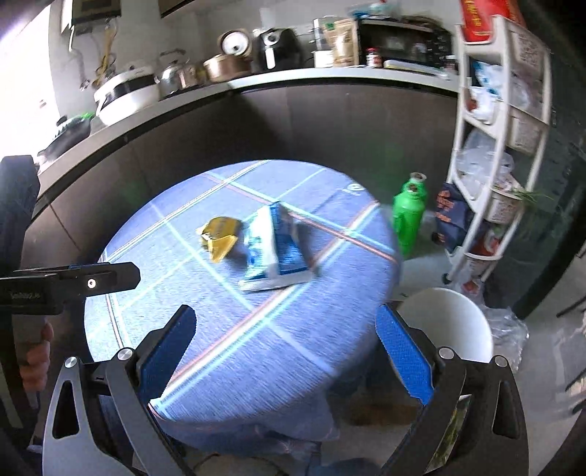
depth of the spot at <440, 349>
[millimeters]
65 millimeters

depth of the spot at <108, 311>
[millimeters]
252 millimeters

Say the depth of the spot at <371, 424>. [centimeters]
39.4 centimeters

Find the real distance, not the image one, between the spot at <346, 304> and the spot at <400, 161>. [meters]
1.041 meters

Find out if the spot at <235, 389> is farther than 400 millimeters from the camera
nope

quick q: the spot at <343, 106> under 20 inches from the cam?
nope

